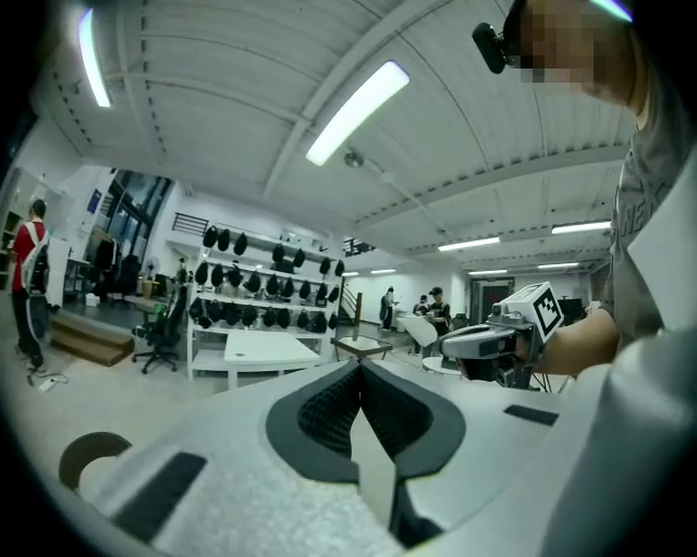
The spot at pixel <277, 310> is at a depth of 208 centimetres.
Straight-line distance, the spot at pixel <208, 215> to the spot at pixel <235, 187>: 512 centimetres.
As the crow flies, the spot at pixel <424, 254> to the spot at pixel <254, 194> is 423 centimetres.
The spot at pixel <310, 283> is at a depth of 246 centimetres.
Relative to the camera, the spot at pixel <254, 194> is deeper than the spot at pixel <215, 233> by 84 centimetres.
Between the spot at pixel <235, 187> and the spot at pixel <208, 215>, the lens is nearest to the spot at pixel <235, 187>.
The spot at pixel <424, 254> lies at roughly 438 centimetres from the camera.
